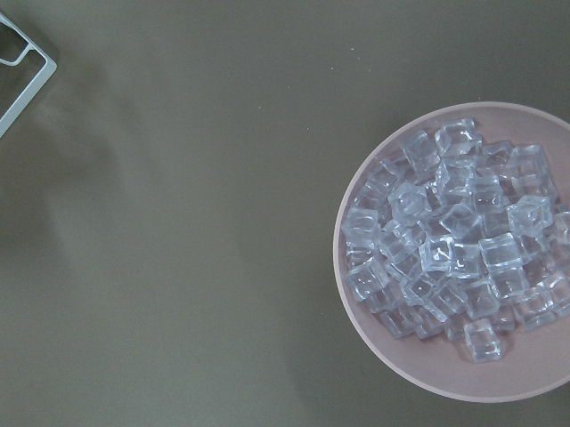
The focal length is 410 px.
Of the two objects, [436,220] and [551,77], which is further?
[551,77]

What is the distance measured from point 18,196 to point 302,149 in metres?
0.281

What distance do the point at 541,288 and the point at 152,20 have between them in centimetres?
40.8

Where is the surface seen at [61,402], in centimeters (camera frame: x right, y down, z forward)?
(-21.7, 18.1, 39.9)

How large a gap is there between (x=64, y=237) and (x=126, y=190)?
0.077 m

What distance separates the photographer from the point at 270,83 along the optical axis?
381 mm

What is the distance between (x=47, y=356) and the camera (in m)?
0.400

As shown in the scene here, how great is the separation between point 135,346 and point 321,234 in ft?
0.673

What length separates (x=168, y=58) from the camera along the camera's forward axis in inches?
15.33

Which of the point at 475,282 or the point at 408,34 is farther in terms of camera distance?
the point at 408,34

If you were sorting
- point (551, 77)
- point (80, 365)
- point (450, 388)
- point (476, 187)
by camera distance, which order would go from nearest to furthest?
point (450, 388) < point (476, 187) < point (551, 77) < point (80, 365)

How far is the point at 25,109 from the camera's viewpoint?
40.3cm

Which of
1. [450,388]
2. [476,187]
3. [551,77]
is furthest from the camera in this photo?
[551,77]

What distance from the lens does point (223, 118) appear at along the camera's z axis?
38.5 centimetres

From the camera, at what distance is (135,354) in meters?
0.393

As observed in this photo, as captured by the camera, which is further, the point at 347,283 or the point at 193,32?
the point at 193,32

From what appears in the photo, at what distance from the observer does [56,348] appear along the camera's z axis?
400mm

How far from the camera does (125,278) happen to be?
394 millimetres

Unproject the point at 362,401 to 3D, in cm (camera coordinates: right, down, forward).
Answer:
(7.0, 16.8, 37.4)

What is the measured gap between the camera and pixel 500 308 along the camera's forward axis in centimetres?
31.9

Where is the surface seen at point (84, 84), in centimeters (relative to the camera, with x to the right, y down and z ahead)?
(-19.3, -12.6, 39.7)

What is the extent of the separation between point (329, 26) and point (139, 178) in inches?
8.88

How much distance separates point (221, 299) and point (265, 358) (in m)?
0.068
